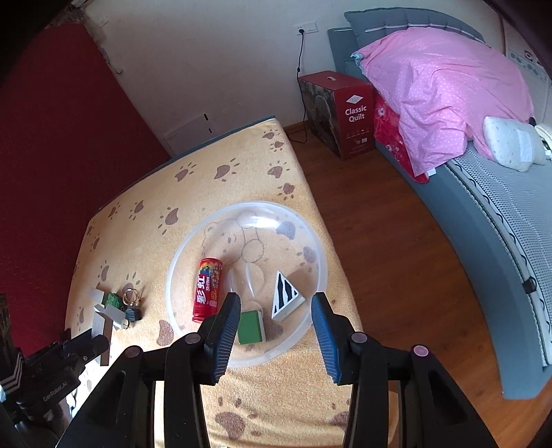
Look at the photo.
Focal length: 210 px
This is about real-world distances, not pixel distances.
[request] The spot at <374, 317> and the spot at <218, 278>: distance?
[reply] Roughly 78.4 centimeters.
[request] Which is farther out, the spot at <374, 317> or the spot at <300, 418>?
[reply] The spot at <374, 317> lies farther out.
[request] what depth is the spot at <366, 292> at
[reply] Around 88.2 centimeters.
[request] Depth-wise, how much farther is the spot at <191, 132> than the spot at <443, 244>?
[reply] Around 63.2 centimeters deeper.
